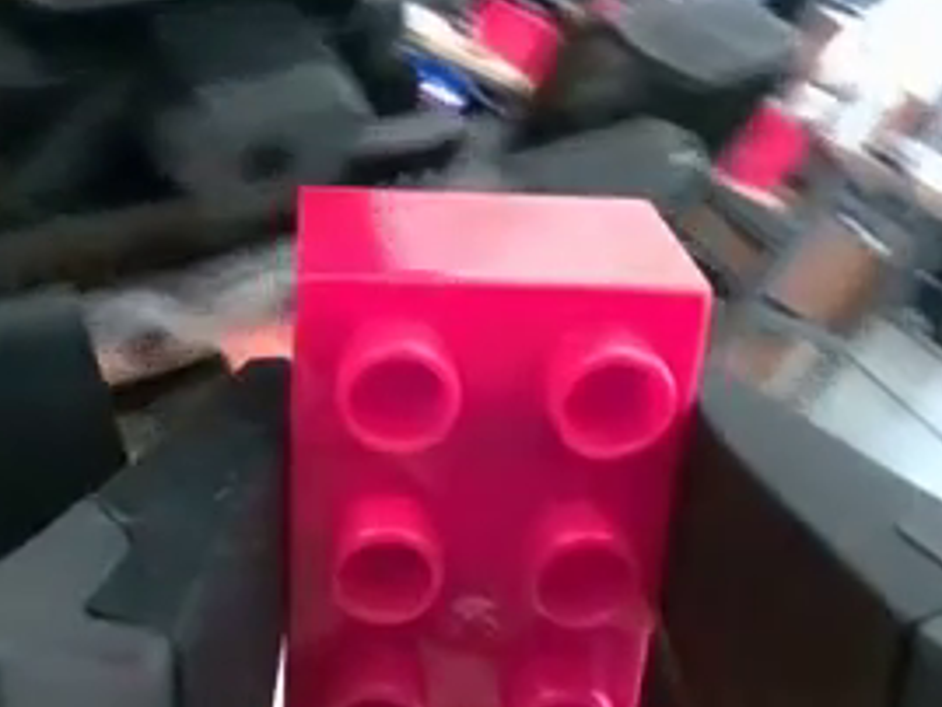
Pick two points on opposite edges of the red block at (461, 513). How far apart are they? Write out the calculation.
True span ≈ 2.9 cm
Edge pixels: (291, 507), (665, 521)
Span in pixels = √((665 − 291)² + (521 − 507)²) = 374 px
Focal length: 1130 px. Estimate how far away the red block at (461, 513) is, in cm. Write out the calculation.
Distance = focal length × true span ÷ span in pixels = 1130 × 2.9 ÷ 374 = 8.8 cm
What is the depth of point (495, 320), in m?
0.082
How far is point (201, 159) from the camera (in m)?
0.120
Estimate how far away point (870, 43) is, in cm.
334.6
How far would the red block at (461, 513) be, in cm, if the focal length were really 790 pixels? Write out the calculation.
Distance = focal length × true span ÷ span in pixels = 790 × 2.9 ÷ 374 = 6.1 cm
